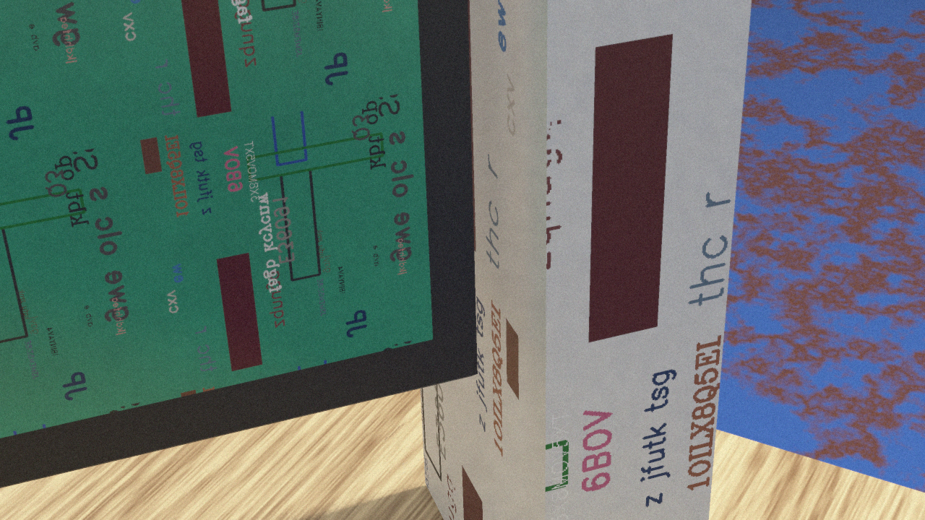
### In three-dimensional space, how far apart are the surface at (452, 180) and the surface at (571, 352), in cm? Digits only.
4.1

### Which is the closer of the two, the surface at (452, 180) or the surface at (474, 430)?
surface at (452, 180)

### Length of the straight line joining the surface at (474, 430) and the surface at (64, 362), in cm? Digits only.
11.2

### If I drew a straight line from the surface at (661, 102) to the surface at (620, 175), how long would it be, in cm? Digits only.
1.5

### How far into the scene is the surface at (64, 362), counting from the camera, in cm? Digits only.
25.4

### What's the distance to the surface at (620, 175) from the camera position, in cm? Digits only.
26.1

